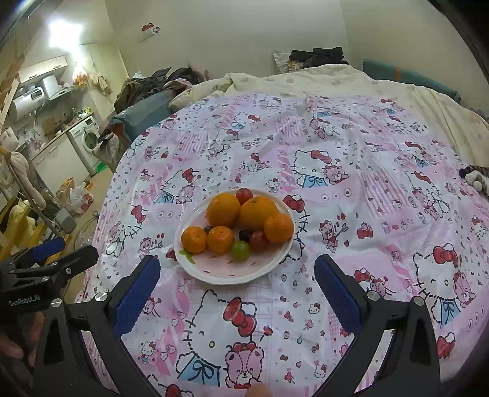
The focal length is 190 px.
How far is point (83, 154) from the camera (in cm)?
187.5
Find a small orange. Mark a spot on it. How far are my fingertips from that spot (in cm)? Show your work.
Where the fingertips would meet: pixel (238, 255), depth ≈ 12.9 cm
Small orange: pixel (279, 225), depth ≈ 25.1 cm
Forward = object depth − fingertip depth = 25.1 − 12.9 = 12.2 cm
Right of the fingertips ≈ 5.6 cm
Down from the fingertips ≈ -0.7 cm
Total distance = √(forward² + right² + down²) = √(12.2² + 5.6² + (-0.7)²) = 13.4 cm
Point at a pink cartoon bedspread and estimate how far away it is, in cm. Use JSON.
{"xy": [376, 193], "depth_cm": 27.5}
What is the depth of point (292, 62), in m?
1.134
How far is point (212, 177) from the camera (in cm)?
42.5
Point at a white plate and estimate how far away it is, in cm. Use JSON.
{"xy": [216, 269], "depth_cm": 27.0}
